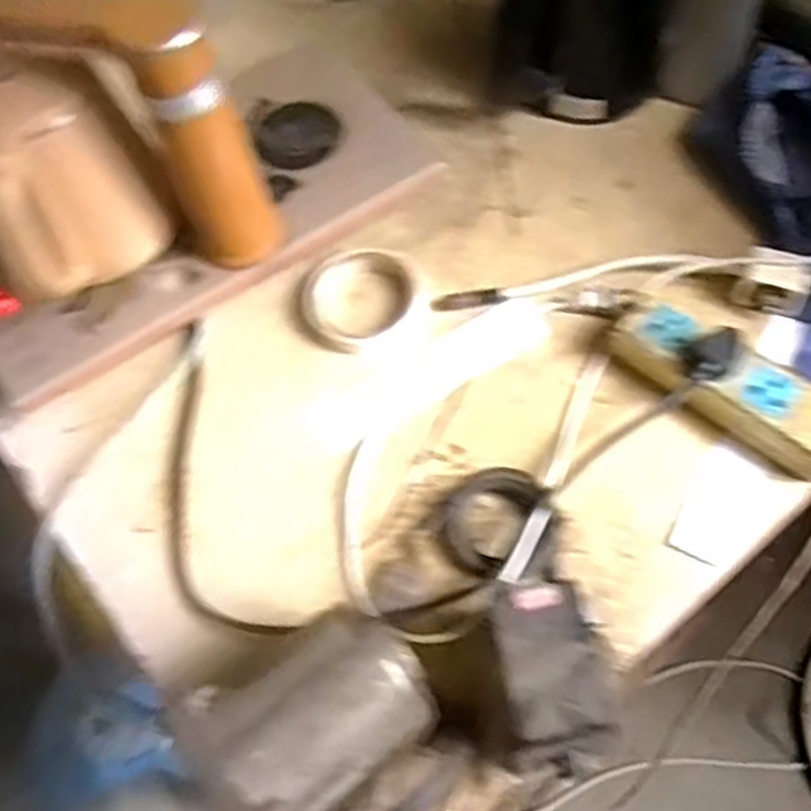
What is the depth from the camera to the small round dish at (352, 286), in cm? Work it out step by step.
Edge pixels: (293, 301), (415, 301)
Physical size across the view: about 9.6 cm
Apparent size = 415 - 293 = 122 px
Focal length: about 880 px
Distance from the camera = focal length * physical size / apparent size = 880 * 9.6 / 122 = 69.2 cm
